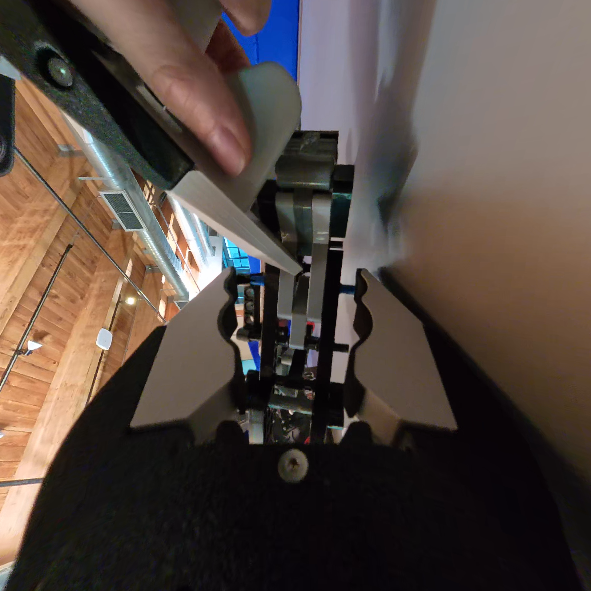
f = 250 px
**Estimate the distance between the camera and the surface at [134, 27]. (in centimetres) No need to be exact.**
7 cm

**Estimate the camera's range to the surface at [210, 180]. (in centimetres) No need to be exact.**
9 cm

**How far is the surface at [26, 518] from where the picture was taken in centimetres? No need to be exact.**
233 cm

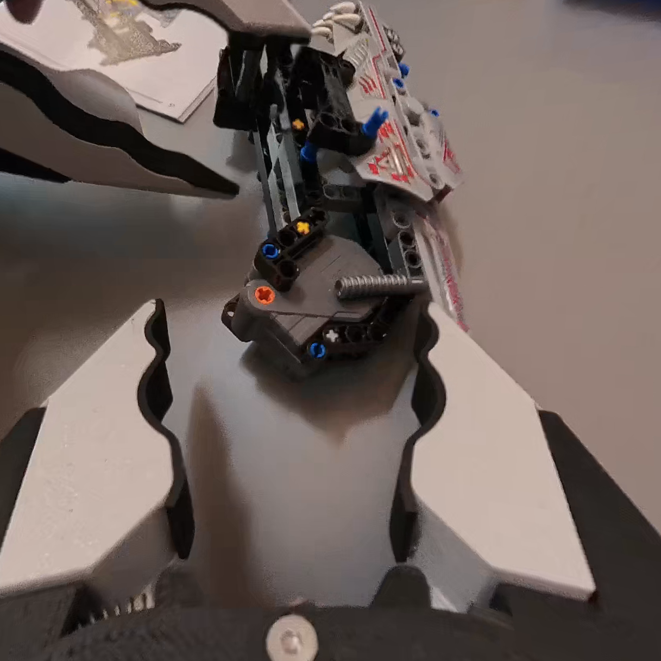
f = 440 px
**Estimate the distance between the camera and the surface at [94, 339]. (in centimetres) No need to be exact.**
18 cm

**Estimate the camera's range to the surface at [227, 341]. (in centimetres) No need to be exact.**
18 cm

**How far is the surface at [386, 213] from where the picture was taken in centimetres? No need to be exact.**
16 cm

